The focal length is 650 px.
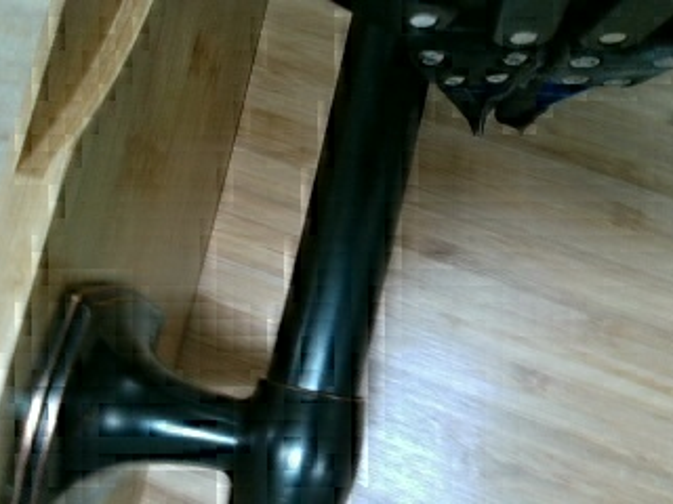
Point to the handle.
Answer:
[345,242]

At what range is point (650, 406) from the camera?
0.19 metres

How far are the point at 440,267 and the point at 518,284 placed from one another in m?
0.03

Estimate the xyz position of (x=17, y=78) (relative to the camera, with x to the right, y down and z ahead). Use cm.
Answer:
(-10.3, -5.6, 21.6)

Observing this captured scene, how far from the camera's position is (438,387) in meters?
0.20

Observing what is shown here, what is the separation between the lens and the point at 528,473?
0.633 feet

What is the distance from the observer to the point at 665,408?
0.627 ft

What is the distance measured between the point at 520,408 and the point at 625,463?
1.35 inches

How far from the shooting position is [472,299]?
20.0 centimetres

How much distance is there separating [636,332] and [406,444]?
78 mm

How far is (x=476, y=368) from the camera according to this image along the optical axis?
0.649 feet

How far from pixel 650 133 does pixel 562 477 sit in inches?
4.33

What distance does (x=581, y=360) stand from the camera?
0.20 metres

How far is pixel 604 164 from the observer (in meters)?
0.20

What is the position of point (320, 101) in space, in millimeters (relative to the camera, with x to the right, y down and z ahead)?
(-5, -49, 211)
